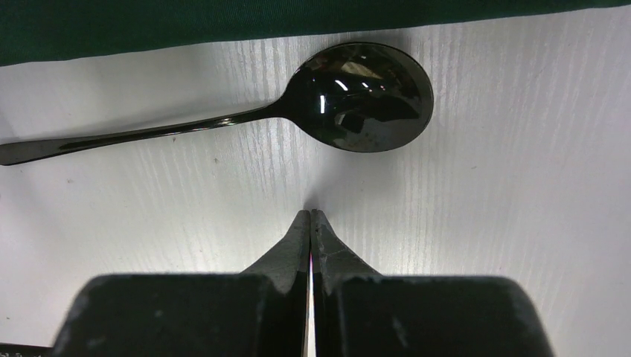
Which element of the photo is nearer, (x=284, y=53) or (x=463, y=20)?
(x=463, y=20)

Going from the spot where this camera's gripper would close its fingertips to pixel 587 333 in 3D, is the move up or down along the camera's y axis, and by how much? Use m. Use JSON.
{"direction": "down", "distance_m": 0.062}

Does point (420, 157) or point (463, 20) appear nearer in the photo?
point (463, 20)

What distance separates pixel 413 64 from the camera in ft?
0.359

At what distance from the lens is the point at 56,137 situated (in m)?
0.153

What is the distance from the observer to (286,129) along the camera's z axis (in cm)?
13.4

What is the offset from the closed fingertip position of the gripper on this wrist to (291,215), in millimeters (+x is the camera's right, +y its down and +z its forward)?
(-9, 0, 5)

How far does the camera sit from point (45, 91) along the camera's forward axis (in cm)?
14.2

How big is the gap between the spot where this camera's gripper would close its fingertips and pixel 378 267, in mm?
46

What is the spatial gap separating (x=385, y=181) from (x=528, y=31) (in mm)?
72

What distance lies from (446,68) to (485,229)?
0.243 feet

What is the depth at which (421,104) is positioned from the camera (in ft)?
0.377

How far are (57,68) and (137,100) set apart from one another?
0.036m

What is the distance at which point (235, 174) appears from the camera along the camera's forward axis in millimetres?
148

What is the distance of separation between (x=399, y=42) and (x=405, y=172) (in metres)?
0.051

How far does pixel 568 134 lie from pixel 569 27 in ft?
0.122

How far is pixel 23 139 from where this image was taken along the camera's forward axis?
0.157 metres

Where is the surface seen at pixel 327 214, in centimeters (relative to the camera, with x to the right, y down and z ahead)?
(0.6, 1.6, 15.1)

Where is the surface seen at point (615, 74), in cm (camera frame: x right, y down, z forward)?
(10.0, -3.5, 10.6)

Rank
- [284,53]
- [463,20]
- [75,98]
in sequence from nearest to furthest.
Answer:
[463,20] < [284,53] < [75,98]

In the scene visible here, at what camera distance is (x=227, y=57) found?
0.123 metres

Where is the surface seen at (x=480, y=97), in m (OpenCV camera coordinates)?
(0.060, -0.030, 0.116)

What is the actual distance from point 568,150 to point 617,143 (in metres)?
0.015

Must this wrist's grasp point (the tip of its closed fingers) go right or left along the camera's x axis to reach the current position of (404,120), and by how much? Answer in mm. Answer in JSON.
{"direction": "right", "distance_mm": 35}

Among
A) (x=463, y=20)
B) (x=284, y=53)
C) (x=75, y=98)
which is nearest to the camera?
(x=463, y=20)

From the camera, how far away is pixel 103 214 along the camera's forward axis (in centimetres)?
17.4

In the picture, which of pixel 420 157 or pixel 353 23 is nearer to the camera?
pixel 353 23
